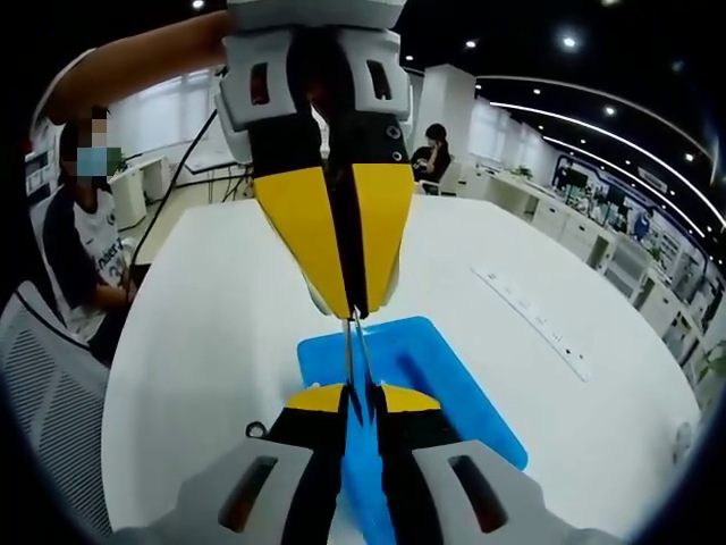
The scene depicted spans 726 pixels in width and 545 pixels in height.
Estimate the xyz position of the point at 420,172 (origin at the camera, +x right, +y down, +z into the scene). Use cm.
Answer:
(53.0, -101.8, 212.7)

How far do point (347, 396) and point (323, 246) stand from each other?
6.3 centimetres

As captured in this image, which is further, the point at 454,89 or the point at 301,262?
the point at 454,89

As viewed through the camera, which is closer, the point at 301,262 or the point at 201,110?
the point at 301,262

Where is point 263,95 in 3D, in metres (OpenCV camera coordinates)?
(-0.036, -0.065, 0.062)

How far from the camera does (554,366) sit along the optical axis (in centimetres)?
23.5

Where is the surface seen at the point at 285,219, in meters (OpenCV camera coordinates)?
(-0.022, -0.016, 0.063)

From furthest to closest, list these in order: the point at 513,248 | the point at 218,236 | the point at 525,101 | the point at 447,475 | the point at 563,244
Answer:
the point at 525,101
the point at 563,244
the point at 513,248
the point at 218,236
the point at 447,475

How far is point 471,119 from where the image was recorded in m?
3.54

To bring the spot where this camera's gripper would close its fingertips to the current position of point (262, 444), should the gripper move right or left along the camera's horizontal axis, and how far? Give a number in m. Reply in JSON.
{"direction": "left", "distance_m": 0.034}

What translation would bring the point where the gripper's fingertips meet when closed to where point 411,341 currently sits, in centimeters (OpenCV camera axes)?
(4.0, 0.0, 10.0)

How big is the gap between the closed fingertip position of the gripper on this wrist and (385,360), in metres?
0.11

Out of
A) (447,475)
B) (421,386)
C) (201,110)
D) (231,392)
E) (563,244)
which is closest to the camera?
(447,475)

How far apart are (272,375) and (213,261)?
0.788 feet

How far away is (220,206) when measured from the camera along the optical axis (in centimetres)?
54.5

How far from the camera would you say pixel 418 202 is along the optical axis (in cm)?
72.5

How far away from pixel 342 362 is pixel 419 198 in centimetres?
70.0

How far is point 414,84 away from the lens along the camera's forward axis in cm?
343.4

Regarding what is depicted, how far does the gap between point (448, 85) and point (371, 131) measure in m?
4.54

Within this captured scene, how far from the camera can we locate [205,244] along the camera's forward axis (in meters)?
0.38

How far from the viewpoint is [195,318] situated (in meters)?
0.24

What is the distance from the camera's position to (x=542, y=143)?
4.27 meters

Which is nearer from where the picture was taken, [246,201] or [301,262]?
[301,262]

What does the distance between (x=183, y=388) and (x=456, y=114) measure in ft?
15.58

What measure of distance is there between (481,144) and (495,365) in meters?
5.29

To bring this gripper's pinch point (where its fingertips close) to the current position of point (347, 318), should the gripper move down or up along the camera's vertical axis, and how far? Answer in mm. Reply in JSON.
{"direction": "up", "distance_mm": 49}

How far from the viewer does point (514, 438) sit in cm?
11.7
